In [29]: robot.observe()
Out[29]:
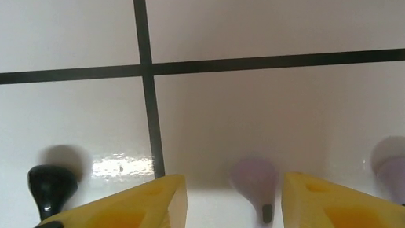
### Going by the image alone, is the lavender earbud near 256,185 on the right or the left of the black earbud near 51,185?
right

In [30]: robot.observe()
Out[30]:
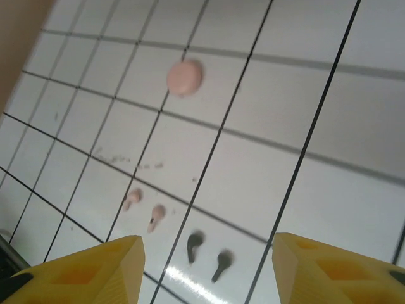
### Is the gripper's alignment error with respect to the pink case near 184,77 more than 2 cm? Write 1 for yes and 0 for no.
1

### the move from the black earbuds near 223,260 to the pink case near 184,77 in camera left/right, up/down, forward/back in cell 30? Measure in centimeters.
left: 4.5 cm, up: 21.8 cm, forward: 6.1 cm

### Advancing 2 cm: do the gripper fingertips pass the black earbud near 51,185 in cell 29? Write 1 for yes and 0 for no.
1

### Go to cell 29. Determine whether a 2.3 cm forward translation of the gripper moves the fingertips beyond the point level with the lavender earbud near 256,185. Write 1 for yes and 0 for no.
1

